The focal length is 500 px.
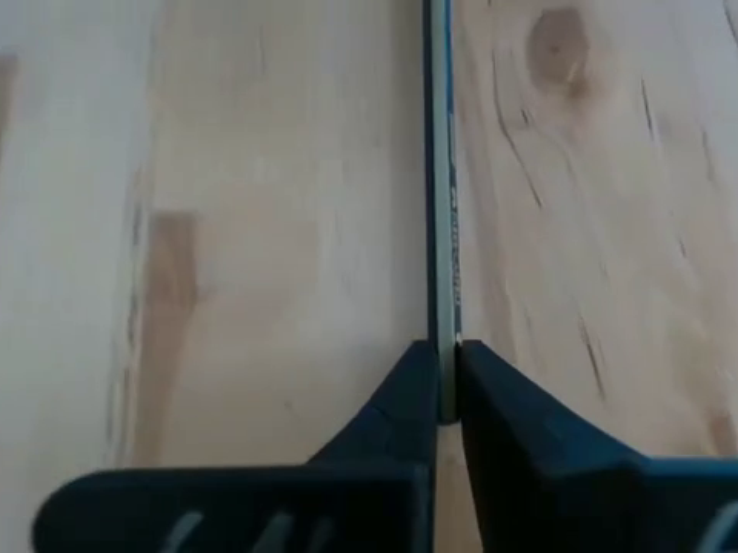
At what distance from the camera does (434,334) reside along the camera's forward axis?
11.0cm

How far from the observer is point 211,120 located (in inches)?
5.29

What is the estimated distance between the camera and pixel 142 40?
5.68 inches

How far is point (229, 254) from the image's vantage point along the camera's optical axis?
12.3cm

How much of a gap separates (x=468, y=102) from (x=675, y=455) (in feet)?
0.31

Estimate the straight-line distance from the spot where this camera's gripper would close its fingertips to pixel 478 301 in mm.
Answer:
15

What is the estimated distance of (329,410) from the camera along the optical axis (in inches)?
4.35

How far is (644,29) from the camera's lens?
0.413 ft

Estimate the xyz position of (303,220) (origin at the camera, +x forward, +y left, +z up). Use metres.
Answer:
(0.123, 0.016, 0.014)

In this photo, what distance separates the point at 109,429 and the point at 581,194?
0.400ft

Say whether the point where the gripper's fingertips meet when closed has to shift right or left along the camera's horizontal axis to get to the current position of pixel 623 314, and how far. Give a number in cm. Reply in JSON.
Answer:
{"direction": "right", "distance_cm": 3.9}

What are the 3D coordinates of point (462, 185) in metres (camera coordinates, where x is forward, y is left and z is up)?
(0.121, -0.023, 0.022)

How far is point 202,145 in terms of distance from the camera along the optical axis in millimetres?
133

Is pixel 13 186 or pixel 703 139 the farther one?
pixel 13 186

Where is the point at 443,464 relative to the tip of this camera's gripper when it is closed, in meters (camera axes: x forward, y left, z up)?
(-0.004, 0.002, -0.021)

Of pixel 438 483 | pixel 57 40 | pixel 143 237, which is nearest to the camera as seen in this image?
pixel 438 483

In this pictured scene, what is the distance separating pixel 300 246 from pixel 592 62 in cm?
8.9

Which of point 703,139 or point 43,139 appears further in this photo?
point 43,139

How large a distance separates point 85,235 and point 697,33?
166mm

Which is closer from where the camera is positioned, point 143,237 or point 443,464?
point 443,464

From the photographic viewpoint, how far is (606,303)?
0.11 m

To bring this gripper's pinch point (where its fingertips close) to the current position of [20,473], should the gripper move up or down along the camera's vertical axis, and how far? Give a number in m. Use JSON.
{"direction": "down", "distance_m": 0.025}

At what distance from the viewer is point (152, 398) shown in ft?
0.38

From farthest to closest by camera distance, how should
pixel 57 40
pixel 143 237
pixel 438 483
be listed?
pixel 57 40 > pixel 143 237 > pixel 438 483

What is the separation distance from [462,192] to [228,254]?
59 mm

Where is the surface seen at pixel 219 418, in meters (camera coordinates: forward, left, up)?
(0.113, 0.033, -0.032)

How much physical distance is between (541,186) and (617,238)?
2.1 centimetres
